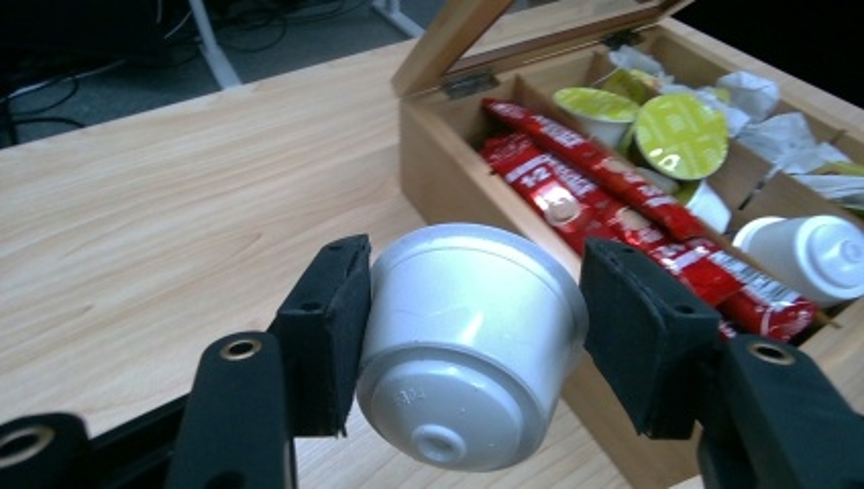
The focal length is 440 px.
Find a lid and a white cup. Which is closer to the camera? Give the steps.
Lid: at (565, 25), depth ≈ 29.0 cm
White cup: at (807, 249), depth ≈ 18.7 cm
Comparison: 18.7 < 29.0
Answer: white cup
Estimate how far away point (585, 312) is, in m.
0.09
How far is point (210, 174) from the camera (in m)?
0.32
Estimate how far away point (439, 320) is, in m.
0.07
